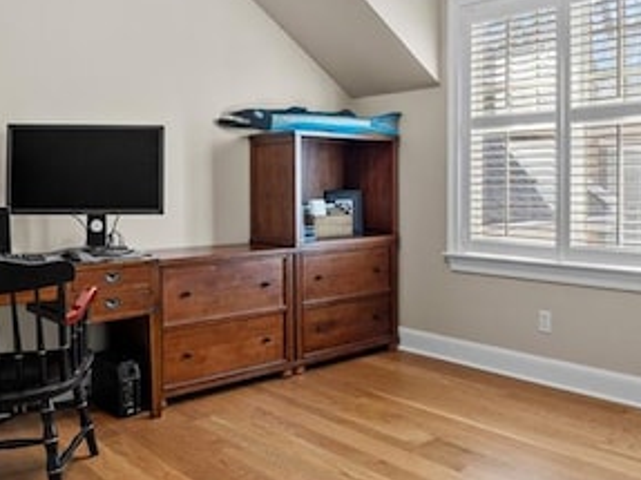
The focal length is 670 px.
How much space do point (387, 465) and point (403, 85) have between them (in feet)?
8.01

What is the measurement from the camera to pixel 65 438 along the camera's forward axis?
3109 mm

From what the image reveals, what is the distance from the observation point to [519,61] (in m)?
3.61

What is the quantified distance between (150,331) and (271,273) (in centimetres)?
74

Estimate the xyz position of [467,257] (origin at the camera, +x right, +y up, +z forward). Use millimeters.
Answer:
(886, -102, 3923)

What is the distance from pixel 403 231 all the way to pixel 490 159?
812mm

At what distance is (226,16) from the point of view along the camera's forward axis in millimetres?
4046

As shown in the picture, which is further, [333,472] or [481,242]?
[481,242]

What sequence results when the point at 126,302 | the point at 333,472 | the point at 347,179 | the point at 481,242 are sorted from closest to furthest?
the point at 333,472 → the point at 126,302 → the point at 481,242 → the point at 347,179

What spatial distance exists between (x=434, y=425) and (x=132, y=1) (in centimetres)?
269

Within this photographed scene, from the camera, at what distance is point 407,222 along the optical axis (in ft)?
14.2

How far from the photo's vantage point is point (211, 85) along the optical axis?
401 cm

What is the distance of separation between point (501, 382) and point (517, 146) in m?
1.31

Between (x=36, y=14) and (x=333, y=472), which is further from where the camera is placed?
(x=36, y=14)

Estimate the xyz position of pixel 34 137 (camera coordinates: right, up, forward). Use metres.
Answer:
(-1.30, 0.49, 3.30)

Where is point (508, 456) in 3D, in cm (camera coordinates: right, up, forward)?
(76, -86, 267)

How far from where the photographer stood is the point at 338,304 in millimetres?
4079

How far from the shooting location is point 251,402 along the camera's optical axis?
3.45 metres

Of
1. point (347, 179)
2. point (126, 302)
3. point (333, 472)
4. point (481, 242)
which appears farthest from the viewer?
point (347, 179)

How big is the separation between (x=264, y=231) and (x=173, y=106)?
88cm

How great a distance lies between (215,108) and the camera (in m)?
4.03

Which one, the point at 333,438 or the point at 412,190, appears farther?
the point at 412,190

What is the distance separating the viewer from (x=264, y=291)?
3.74m
